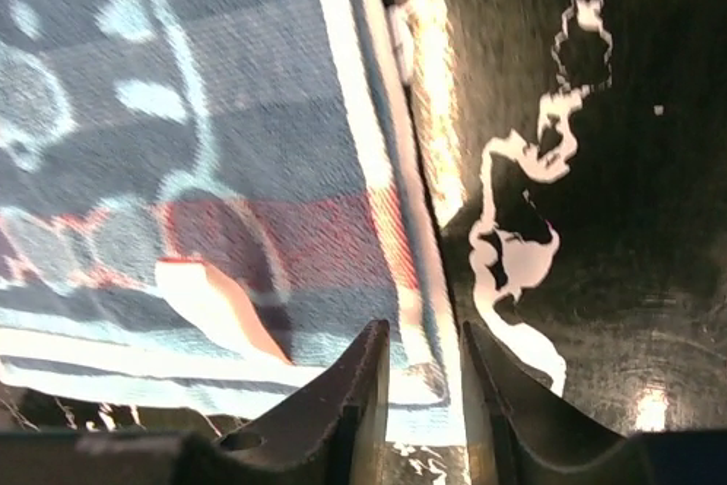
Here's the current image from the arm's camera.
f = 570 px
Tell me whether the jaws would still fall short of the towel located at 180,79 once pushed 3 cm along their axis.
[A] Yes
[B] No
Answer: A
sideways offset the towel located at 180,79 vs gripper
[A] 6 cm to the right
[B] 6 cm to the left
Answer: B
